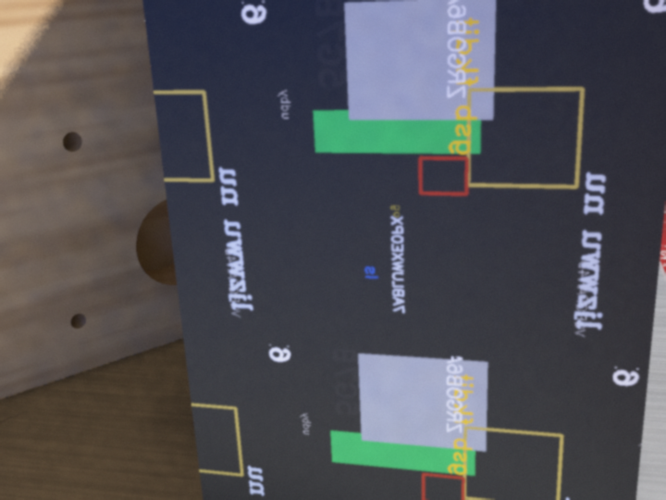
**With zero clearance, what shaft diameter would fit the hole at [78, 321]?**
0.2in

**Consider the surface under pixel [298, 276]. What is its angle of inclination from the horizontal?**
90°

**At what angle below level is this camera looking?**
20°

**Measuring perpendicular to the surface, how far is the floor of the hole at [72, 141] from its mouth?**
0.4in

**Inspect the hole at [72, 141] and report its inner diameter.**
0.2in

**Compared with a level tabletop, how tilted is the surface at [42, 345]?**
90°

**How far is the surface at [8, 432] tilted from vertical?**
90°

